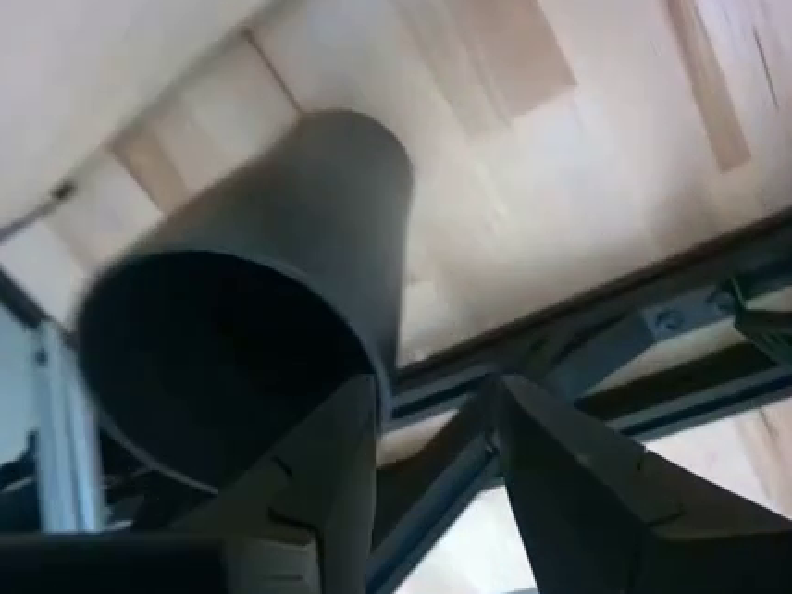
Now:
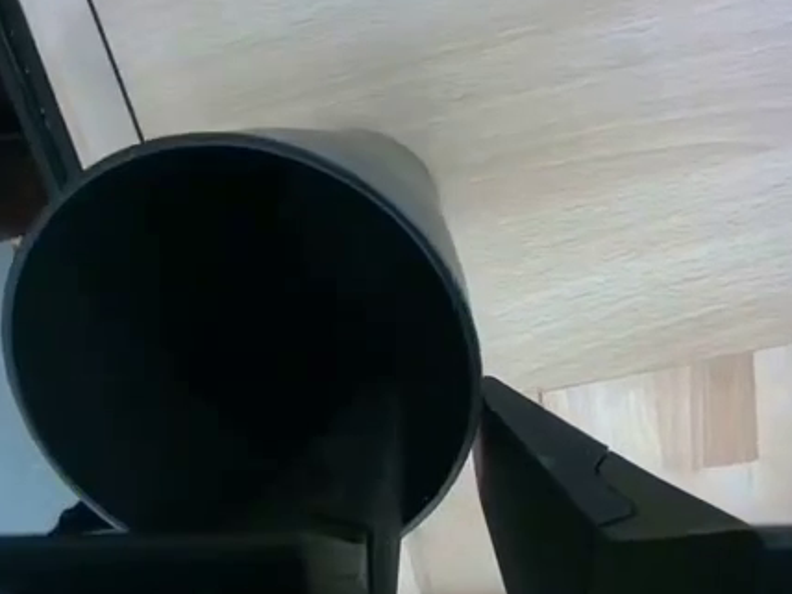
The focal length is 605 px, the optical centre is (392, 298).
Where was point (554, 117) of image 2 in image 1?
out of view
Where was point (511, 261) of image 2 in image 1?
out of view
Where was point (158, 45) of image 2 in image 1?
out of view
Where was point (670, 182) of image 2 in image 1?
out of view
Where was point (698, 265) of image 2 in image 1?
out of view
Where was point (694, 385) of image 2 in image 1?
[453, 9]
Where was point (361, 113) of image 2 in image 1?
out of view
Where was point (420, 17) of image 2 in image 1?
out of view
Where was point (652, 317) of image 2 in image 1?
out of view
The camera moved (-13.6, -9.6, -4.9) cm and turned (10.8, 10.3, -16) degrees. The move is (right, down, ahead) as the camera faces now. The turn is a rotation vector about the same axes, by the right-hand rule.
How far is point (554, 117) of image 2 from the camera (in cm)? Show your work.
In image 1: out of view, so can't triangulate
Depth ≈ 20.4 cm
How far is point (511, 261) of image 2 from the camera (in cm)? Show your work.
In image 1: out of view, so can't triangulate
Depth ≈ 22.2 cm
